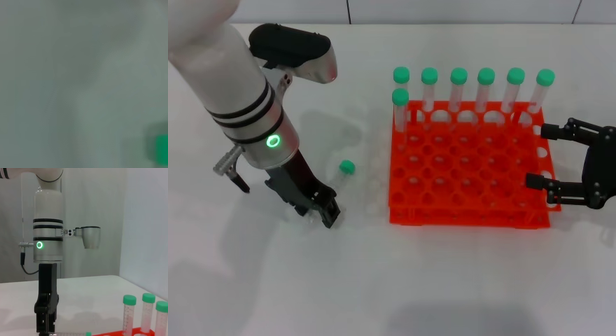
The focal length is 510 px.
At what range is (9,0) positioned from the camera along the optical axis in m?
0.188

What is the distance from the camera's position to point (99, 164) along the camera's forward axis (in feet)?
0.605

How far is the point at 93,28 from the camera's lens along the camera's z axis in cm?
19.2

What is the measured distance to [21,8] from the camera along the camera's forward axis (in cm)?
18.8

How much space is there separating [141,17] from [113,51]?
1.7cm

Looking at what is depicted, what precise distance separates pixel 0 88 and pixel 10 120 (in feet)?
0.039

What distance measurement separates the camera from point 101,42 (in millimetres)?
191

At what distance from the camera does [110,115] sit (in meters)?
0.188

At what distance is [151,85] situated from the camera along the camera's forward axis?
192 millimetres

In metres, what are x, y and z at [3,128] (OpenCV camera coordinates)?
(-0.029, 0.016, 0.180)

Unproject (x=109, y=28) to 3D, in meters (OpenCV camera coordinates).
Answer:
(0.009, -0.021, 0.193)

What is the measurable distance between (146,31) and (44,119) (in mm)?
51

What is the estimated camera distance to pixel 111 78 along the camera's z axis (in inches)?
7.49

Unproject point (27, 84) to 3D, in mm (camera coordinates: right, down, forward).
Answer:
(-20, 0, 184)

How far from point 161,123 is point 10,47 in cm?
6.2

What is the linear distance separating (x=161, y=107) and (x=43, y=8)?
2.23 inches

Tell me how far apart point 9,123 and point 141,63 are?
54mm

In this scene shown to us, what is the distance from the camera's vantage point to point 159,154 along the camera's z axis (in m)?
0.180
